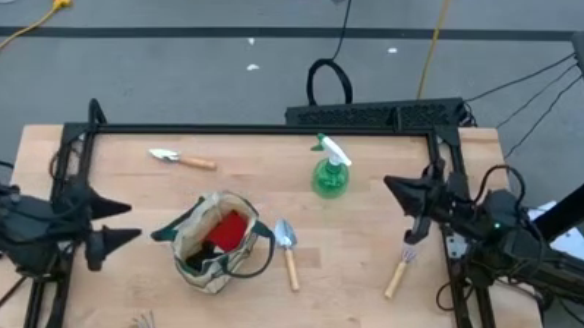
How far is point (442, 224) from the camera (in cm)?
85.1
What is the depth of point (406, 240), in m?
0.82
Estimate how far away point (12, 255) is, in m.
0.89
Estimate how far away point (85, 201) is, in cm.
72.5
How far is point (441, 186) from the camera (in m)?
0.84
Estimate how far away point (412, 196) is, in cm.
83.6
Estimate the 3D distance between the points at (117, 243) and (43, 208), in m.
0.15
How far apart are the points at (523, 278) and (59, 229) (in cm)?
84.7
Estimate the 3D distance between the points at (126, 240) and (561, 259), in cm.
75.6
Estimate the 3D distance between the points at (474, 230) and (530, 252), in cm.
10.2
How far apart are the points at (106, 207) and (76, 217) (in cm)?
9.7
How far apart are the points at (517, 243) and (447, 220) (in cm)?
13.0
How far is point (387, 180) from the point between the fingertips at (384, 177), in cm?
0.8
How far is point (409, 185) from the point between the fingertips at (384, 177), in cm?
4.7
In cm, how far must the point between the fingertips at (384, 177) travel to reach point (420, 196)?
7.3
